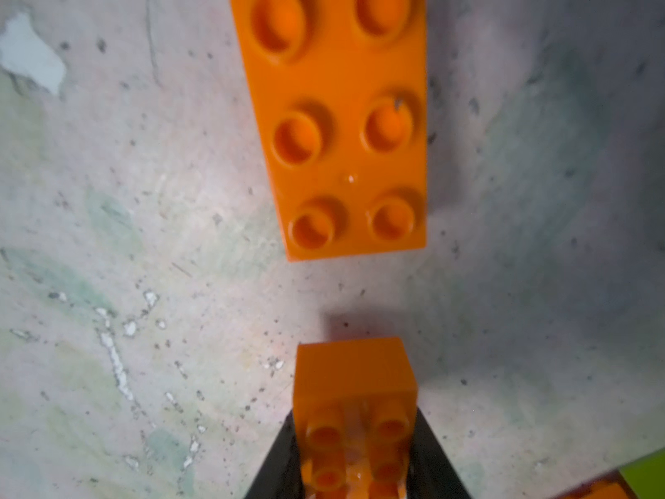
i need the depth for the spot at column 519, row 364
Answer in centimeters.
9.3 cm
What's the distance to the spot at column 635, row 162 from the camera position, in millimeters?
67 mm
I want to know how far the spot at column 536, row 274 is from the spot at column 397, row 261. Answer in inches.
1.6 in
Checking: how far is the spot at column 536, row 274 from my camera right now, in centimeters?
8.0 cm
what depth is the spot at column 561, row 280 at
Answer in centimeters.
8.1 cm
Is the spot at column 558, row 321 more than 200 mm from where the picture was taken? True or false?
false
